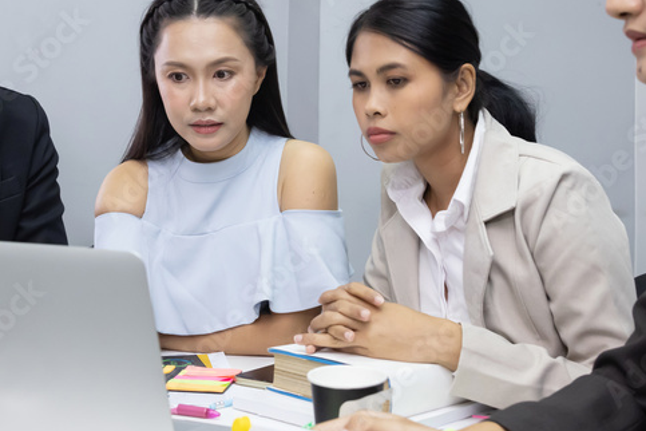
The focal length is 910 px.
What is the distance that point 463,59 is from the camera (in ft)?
6.37

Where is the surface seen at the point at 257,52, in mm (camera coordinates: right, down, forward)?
(-154, -381, 2096)

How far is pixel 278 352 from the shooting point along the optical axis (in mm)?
1403

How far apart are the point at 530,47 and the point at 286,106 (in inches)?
35.7

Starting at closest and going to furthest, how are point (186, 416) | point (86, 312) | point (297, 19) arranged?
point (86, 312) < point (186, 416) < point (297, 19)

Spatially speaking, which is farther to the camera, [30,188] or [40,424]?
[30,188]

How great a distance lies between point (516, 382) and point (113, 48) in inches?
69.0

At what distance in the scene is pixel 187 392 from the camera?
140 centimetres

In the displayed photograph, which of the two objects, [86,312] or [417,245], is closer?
[86,312]

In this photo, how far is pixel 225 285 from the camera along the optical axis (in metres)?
1.96

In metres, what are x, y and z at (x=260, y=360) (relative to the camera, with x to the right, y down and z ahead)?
(-0.12, 0.27, 1.70)

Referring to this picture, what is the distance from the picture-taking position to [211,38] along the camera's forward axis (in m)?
1.98

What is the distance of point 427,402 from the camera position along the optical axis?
1.32 meters

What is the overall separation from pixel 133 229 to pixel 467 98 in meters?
0.79

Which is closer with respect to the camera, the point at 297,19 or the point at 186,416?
the point at 186,416

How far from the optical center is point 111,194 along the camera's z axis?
206 cm

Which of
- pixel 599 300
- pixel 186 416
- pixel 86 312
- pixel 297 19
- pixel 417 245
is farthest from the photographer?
pixel 297 19

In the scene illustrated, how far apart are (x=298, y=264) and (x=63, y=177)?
104 cm

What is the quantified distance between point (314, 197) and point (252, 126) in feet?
0.92

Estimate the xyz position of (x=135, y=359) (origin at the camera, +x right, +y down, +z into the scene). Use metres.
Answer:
(-0.18, 0.14, 0.89)

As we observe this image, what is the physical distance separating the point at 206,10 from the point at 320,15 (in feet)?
2.23

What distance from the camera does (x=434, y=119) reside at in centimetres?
189

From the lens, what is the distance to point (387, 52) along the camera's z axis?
1907 millimetres
